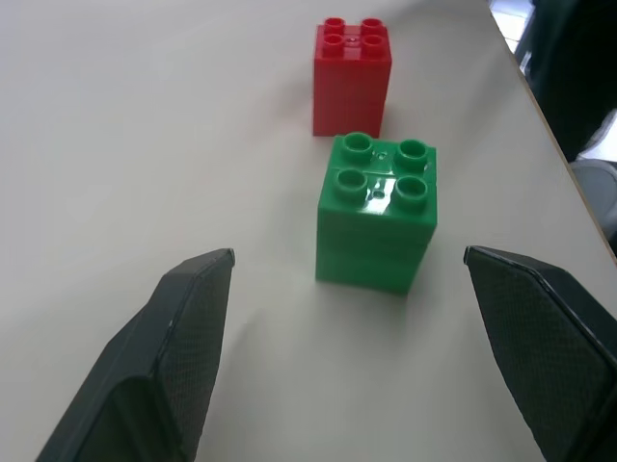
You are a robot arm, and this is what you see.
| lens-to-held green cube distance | Not in view |
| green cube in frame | Yes |
